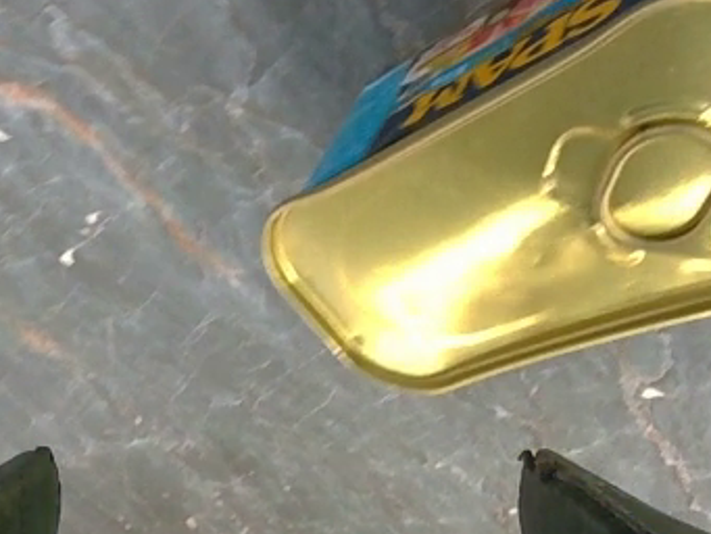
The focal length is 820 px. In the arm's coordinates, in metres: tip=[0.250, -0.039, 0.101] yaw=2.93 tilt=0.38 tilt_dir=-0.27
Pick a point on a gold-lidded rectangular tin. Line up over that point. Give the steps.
Gold-lidded rectangular tin: pixel (622, 157)
Where the gripper would land: (358, 328)
Offset right in the picture ≈ 0.040 m
Offset up in the picture ≈ 0.052 m
Picture right, in the arm's axes = (cos(yaw), sin(yaw)) = (cos(2.93), sin(2.93)) = (-0.978, 0.210)
Picture up, in the arm's axes = (-sin(yaw), cos(yaw)) = (-0.210, -0.978)
Move = offset right · picture right + offset up · picture up = 0.040 · (-0.978, 0.210) + 0.052 · (-0.210, -0.978) = (-0.050, -0.042) m
New position = tip + move = (0.250, -0.039) + (-0.050, -0.042) = (0.200, -0.081) m
Distance to move = √((-0.050)² + (-0.042)²) = 0.065 m
Already lined up (within 0.02 m)? 0.065 ≥ 0.02, so no
